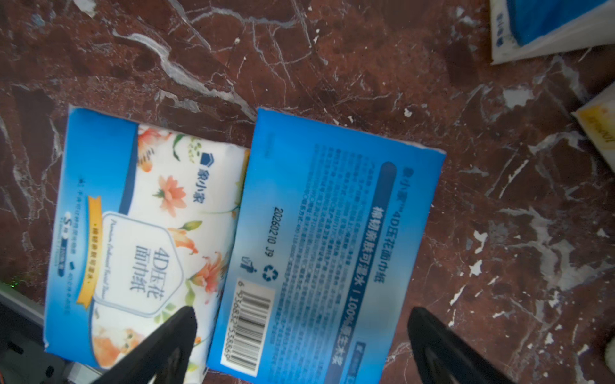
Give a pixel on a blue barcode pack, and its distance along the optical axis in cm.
(x=332, y=239), 9.9 cm
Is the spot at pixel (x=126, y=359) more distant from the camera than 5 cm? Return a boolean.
True
